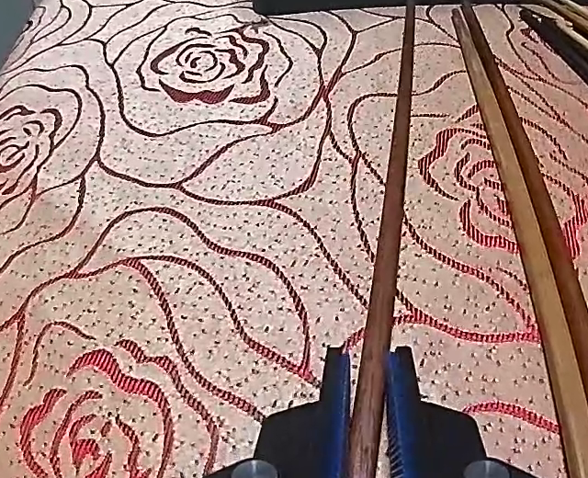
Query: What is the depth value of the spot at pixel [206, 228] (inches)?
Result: Roughly 6.8 in from the viewpoint.
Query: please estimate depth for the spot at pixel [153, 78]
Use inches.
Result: Around 9.4 in.
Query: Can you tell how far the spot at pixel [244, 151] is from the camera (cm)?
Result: It's 19.8 cm away.
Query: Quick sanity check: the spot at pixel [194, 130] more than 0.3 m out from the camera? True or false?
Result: False.
